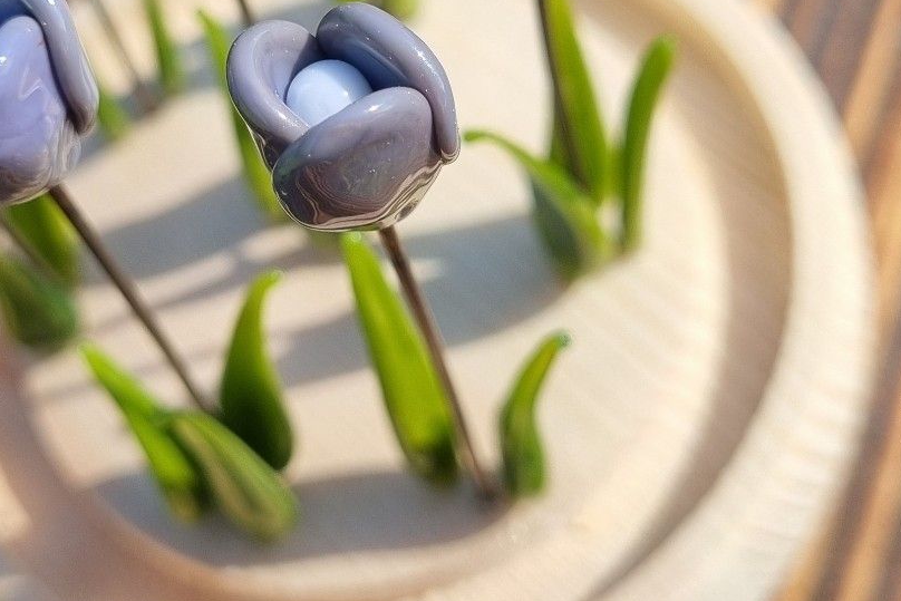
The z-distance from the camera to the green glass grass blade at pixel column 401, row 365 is 26 centimeters.
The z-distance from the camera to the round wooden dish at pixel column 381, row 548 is 27 centimeters.
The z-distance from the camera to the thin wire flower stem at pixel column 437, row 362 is 25 centimeters.
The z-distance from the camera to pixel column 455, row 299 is 28 centimeters.
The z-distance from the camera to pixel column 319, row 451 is 27 centimeters.
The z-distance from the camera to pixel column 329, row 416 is 28 centimeters.
